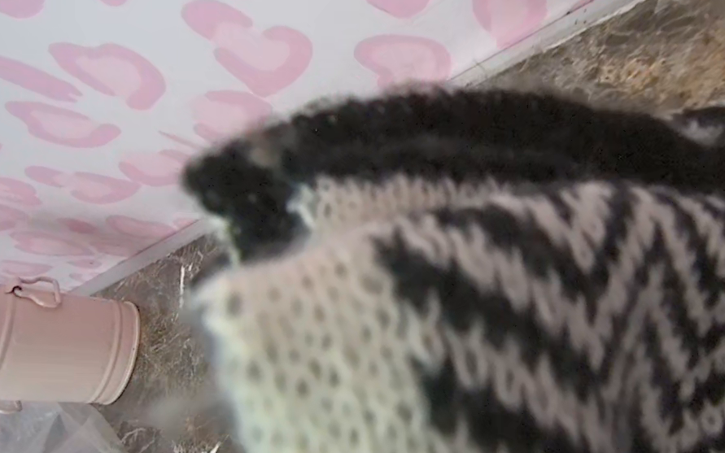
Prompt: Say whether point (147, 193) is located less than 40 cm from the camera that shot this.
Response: no

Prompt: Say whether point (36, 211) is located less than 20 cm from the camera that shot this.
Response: no

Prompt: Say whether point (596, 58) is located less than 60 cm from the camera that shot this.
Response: yes

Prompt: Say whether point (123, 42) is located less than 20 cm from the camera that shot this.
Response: no

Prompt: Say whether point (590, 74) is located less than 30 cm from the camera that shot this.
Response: yes

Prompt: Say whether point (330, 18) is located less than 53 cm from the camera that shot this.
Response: yes

